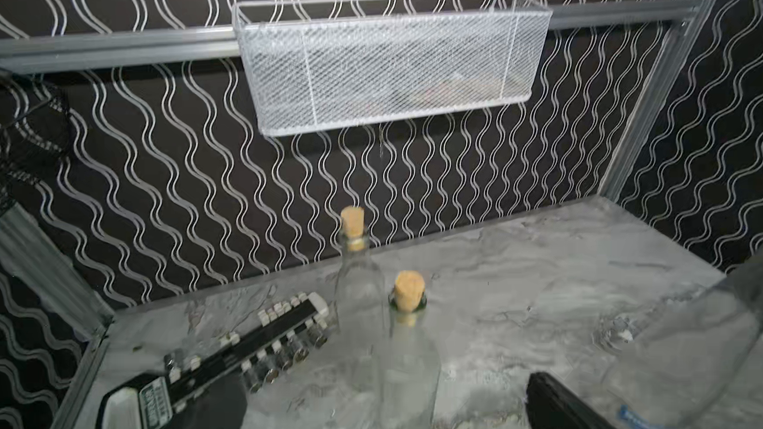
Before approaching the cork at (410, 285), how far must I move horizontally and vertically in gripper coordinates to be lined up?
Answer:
right by 0.016 m and down by 0.048 m
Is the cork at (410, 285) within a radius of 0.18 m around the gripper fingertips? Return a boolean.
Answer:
true
